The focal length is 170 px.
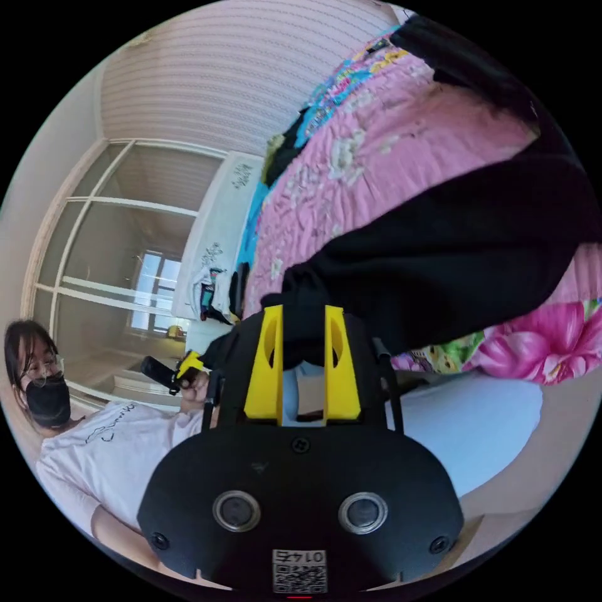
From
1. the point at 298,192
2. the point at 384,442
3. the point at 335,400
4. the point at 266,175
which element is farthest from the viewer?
the point at 266,175

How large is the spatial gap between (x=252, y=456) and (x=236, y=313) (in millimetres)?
1127

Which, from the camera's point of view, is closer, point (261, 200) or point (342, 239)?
point (342, 239)

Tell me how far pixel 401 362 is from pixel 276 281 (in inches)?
21.00

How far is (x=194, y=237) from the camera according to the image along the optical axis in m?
1.505

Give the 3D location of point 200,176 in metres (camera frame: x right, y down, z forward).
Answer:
(-1.425, -1.876, 1.853)

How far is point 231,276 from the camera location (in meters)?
1.214

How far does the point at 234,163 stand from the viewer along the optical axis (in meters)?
1.720

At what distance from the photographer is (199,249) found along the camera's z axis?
1517 mm

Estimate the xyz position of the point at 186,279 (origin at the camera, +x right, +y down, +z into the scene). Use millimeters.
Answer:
(-1088, -273, 1459)

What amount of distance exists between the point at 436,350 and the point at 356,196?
1.123 ft

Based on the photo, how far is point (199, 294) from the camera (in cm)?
113.9

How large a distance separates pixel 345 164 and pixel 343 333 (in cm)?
52.0

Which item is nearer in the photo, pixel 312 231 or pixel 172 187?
pixel 312 231

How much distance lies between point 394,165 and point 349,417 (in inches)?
15.60

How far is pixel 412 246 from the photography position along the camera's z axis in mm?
194

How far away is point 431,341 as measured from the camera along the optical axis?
0.605 feet

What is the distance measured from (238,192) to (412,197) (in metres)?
2.121

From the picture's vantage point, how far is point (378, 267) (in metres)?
0.228

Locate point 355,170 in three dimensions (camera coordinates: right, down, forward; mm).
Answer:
(137, -344, 347)

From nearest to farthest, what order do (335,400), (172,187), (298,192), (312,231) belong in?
(335,400)
(312,231)
(298,192)
(172,187)

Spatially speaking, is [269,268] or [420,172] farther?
[269,268]

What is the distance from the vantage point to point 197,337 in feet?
5.239
